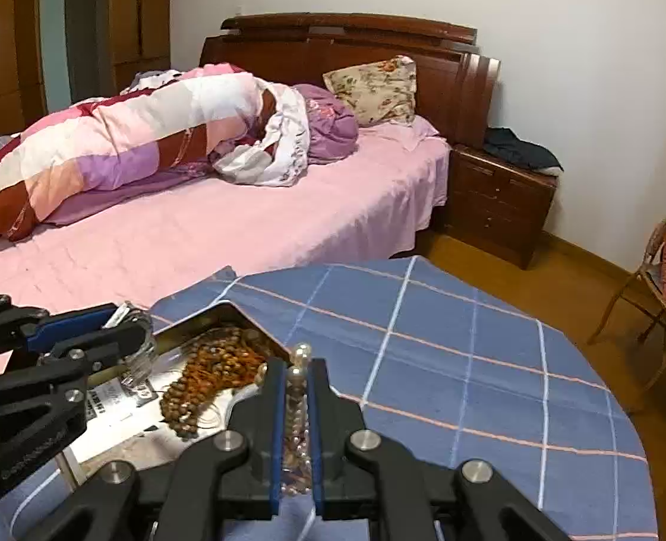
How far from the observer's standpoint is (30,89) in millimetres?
1600

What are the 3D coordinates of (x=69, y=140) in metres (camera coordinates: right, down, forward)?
(-0.684, -0.354, 0.733)

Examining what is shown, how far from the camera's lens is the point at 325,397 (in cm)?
9.3

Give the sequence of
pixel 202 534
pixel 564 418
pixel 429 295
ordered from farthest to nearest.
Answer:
pixel 429 295 → pixel 564 418 → pixel 202 534

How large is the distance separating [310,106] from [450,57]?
906 millimetres

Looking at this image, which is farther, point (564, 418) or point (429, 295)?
point (429, 295)

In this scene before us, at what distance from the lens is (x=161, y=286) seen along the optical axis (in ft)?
2.025

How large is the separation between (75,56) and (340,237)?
10.650 ft

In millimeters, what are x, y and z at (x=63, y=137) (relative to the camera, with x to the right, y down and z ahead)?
(-706, -366, 729)

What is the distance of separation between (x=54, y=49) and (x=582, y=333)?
4.379 meters

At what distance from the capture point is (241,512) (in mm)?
60

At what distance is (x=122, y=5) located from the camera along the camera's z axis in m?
1.936

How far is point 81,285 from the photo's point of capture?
0.587 metres

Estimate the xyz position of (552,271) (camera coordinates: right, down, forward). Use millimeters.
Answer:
(1161, -3, 1673)

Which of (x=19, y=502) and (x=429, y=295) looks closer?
(x=19, y=502)

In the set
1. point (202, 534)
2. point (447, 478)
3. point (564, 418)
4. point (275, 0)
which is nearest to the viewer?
point (202, 534)

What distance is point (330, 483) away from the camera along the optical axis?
0.213ft

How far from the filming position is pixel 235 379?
0.291 meters

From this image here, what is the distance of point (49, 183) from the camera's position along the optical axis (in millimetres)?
688

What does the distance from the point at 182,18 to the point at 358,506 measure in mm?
3467

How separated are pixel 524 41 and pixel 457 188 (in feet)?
3.058

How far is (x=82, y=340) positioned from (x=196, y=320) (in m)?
0.173

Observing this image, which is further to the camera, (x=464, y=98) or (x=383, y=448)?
(x=464, y=98)
